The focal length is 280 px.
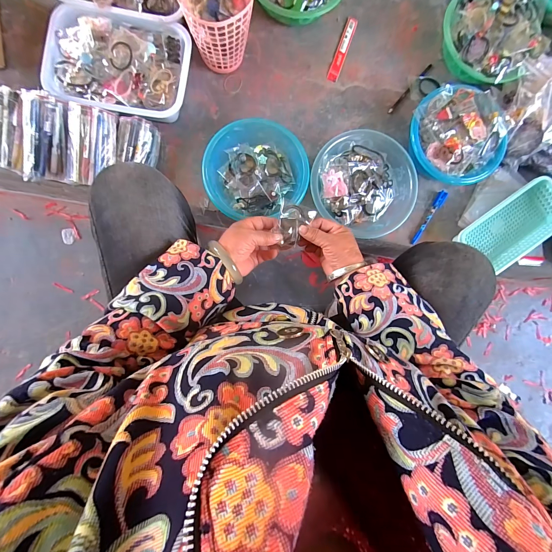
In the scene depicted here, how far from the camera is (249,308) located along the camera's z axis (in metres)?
0.376

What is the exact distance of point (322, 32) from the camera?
0.701 meters

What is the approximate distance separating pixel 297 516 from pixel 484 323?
3.416 feet

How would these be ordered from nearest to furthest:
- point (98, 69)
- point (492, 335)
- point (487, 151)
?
point (98, 69)
point (487, 151)
point (492, 335)

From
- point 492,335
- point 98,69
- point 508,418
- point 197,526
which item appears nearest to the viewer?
point 197,526

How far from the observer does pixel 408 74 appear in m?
0.716

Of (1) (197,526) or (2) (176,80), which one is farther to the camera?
(2) (176,80)

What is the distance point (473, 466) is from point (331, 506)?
7.5 cm

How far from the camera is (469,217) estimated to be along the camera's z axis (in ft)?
2.332

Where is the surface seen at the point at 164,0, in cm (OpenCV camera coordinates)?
(-24.2, -59.8, 59.9)

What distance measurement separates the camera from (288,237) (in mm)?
445

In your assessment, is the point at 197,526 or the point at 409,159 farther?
the point at 409,159

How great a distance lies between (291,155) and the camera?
0.638 m

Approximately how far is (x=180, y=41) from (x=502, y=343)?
4.064ft

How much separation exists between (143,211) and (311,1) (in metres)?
0.666

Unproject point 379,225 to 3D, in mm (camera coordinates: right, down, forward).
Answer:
(248, -121, 664)

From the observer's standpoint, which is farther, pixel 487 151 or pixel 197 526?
pixel 487 151

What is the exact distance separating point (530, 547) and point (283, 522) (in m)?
0.096

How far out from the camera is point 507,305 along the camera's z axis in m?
0.921

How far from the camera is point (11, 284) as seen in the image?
784mm

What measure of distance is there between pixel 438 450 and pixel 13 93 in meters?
0.855

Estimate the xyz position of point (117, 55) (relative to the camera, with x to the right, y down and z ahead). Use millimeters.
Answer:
(-330, -459, 574)

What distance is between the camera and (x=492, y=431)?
0.771 ft
